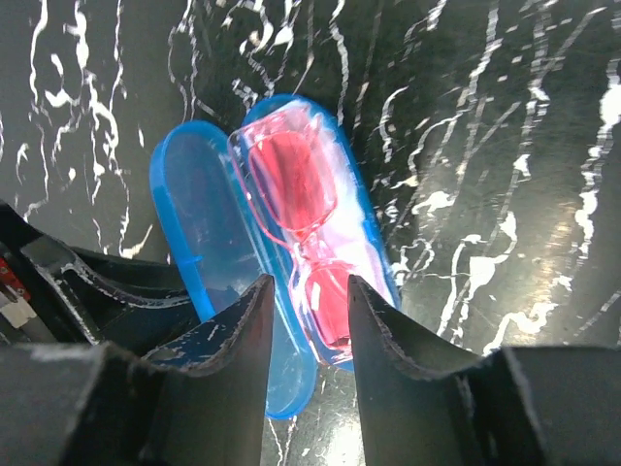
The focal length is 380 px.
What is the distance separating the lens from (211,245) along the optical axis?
0.598 ft

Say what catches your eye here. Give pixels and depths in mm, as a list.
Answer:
- case (199, 223): 179 mm
- sunglasses (301, 204): 200 mm

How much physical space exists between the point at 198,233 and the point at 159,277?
5.7cm

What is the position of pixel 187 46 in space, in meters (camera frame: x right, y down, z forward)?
(-0.073, -0.111, 0.219)

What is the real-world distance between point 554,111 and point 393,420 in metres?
0.20

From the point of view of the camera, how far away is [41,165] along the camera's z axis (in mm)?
256

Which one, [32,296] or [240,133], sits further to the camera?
[240,133]

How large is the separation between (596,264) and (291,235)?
169 mm

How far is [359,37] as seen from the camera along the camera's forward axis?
20.1cm

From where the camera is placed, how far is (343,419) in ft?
0.86

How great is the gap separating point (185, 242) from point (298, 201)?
0.202 feet

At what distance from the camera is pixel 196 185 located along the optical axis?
0.18 metres

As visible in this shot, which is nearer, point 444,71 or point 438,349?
point 438,349

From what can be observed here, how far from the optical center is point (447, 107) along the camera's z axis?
0.662 feet

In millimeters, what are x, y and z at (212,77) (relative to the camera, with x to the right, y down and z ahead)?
(-60, -93, 221)

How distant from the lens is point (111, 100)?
0.772 ft

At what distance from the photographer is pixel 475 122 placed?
201mm

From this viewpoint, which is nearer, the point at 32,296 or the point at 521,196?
the point at 32,296
